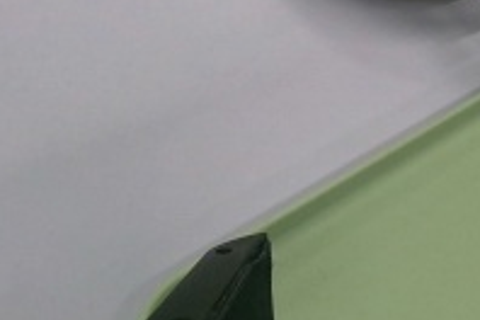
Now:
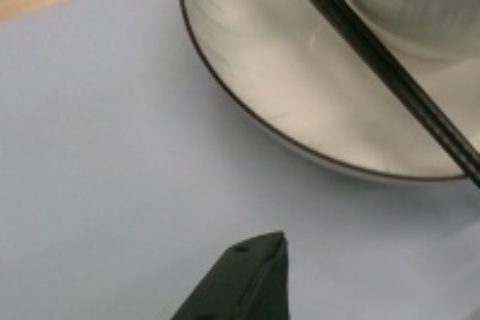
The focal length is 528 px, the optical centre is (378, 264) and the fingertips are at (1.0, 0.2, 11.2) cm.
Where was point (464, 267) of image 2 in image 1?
[460, 64]
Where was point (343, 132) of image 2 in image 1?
out of view
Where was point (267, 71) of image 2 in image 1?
out of view
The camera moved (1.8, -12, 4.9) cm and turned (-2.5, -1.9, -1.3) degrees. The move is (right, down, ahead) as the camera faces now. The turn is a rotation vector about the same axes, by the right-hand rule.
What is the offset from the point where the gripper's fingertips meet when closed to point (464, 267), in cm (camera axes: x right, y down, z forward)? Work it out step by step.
Same point in image 1: (460, 64)
Lens distortion: small
With the camera's turn undone = (460, 64) rotated by (2.5, 1.9, 1.3) degrees = (485, 38)
Shift in y = 38 − 267 = -229 px
Pixels from centre = 38 − 264 = -226 px
Depth = (focal length × move down − pixels from centre × move ahead) ÷ shift = (528 × (-12) − (-226) × 4.9) ÷ (-229) = (-6336 − (-1107.4)) ÷ (-229) = -5228.6 ÷ (-229) = 22.8 cm
Right of the camera = (x − centre x) × depth ÷ focal length = (464 − 378) × 22.8 ÷ 528 = 3.7 cm
Down from the camera = (y − centre y) × depth ÷ focal length = (267 − 264) × 22.8 ÷ 528 = 0.1 cm
From the fingertips = (right, down, depth) − fingertips = (3.7, 0.1, 22.8) − (1.0, 0.2, 11.2) = (2.7, -0.1, 11.6) cm
If I closed now, would that point be between the fingertips? no
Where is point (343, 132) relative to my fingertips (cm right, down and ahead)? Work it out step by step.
Same point in image 1: out of view, so can't triangulate
Depth ≈ 22.7 cm
Right of the camera = (x − centre x) × depth ÷ focal length = (343 − 378) × 22.7 ÷ 528 = -1.5 cm
Down from the camera = (y − centre y) × depth ÷ focal length = (132 − 264) × 22.7 ÷ 528 = -5.7 cm
From the fingertips = (right, down, depth) − fingertips = (-1.5, -5.7, 22.7) − (1.0, 0.2, 11.2) = (-2.5, -5.9, 11.5) cm
If I closed now, would that point be between the fingertips? no
